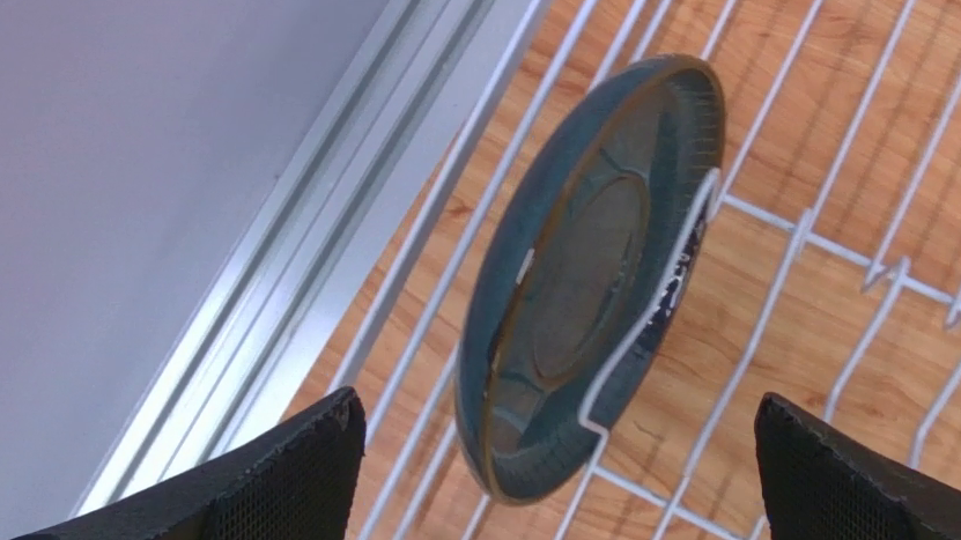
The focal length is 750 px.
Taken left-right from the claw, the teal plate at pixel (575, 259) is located 0.004 metres to the right.
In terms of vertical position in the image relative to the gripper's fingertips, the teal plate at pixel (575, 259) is further up.
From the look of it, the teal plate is 0.211 metres from the camera.
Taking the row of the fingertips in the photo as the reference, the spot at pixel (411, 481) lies below it.
